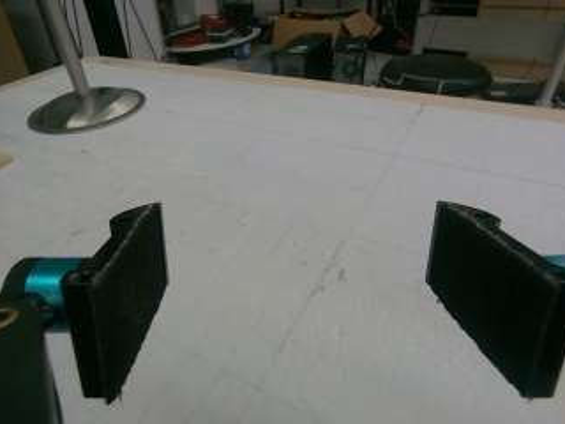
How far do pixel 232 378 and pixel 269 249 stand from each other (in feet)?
0.310

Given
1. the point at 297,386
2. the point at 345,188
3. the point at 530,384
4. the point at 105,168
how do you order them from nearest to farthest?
the point at 530,384
the point at 297,386
the point at 345,188
the point at 105,168

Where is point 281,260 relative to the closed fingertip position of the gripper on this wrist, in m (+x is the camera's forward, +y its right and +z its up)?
(0.142, -0.002, -0.026)

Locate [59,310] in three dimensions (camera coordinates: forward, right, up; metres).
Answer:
(0.071, -0.043, -0.019)

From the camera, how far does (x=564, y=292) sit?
0.064 meters

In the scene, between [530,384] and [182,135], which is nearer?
[530,384]

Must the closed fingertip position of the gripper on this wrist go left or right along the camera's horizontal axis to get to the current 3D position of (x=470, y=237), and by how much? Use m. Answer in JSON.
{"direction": "right", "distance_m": 0.040}

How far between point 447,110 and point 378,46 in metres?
2.668

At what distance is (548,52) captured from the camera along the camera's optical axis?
1.656 meters

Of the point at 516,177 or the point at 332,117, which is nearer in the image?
the point at 516,177

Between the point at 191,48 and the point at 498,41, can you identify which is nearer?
the point at 498,41

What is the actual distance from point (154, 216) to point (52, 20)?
1.453 feet

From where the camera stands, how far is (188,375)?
0.190m

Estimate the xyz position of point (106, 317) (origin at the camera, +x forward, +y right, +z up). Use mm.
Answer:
(70, -33, -20)

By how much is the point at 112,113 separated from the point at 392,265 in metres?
0.381

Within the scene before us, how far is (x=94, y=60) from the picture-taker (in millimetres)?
692

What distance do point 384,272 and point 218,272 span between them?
10.5 cm

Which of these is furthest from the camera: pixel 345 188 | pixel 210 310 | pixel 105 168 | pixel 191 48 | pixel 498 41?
pixel 191 48

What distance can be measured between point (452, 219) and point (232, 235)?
197mm

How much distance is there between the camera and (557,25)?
1599mm

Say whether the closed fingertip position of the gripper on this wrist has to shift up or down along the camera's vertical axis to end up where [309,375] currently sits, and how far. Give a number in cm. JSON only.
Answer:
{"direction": "down", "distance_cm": 7.4}

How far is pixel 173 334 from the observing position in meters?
0.210

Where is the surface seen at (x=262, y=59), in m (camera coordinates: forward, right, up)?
(2.958, -0.162, 1.181)

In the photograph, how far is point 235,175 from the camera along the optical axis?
34.1 centimetres

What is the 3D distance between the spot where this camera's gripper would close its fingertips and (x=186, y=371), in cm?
12.0

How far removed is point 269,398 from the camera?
18.1 cm

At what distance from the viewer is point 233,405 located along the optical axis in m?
0.179
